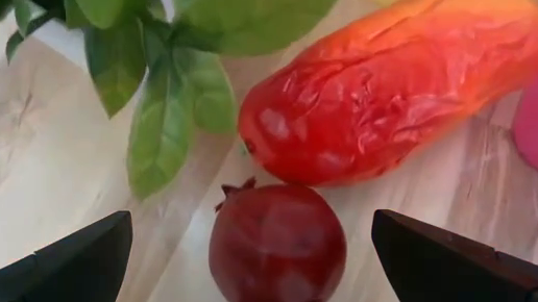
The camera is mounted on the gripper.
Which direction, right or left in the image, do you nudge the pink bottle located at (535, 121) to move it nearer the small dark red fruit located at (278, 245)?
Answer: Left
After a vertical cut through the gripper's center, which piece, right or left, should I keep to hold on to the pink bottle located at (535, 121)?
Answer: Right
